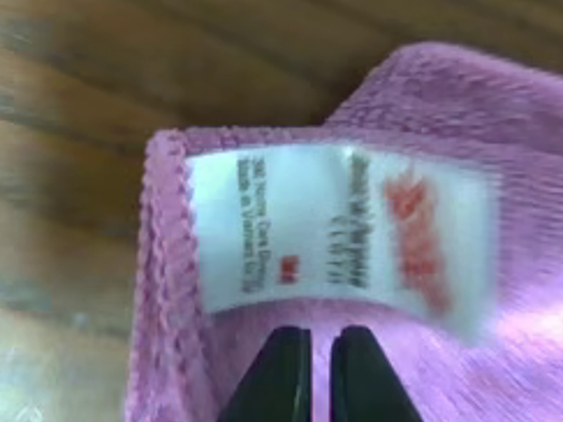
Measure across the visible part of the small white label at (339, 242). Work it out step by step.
True span ≈ 2.4 cm
Edge pixels: (334, 295), (350, 145)
Span in the image = √((350 − 334)² + (295 − 145)²) = 151 px
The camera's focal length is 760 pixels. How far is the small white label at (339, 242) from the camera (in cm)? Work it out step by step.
Depth = focal length × true span / span in the image = 760 × 2.4 / 151 = 12.1 cm
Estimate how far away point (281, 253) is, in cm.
11.3
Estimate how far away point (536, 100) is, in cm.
13.0
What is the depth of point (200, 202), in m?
0.108
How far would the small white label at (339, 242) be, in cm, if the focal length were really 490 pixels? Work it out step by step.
Depth = focal length × true span / span in the image = 490 × 2.4 / 151 = 7.8 cm
